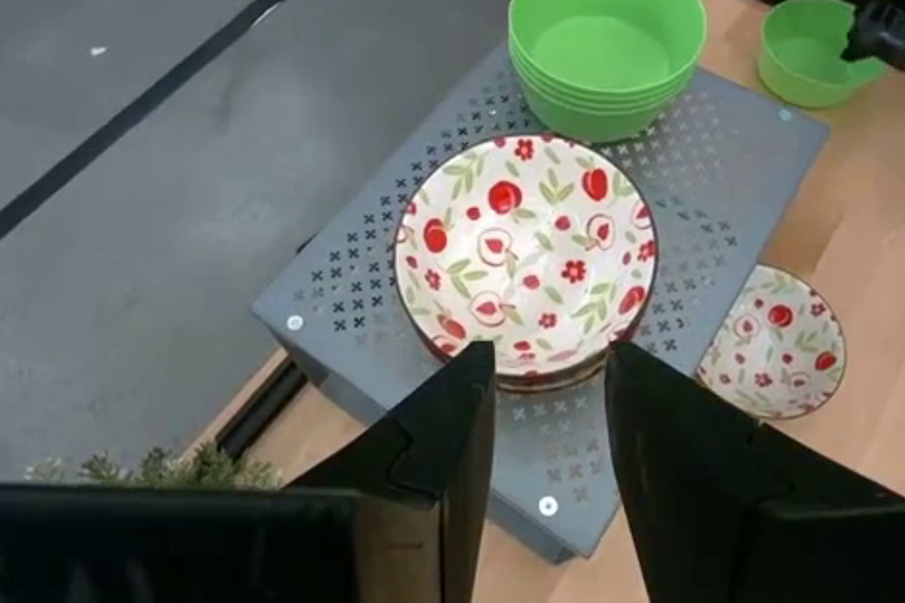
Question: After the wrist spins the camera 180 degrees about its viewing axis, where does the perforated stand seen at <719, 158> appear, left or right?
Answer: left

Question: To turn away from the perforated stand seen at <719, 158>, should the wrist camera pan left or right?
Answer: left

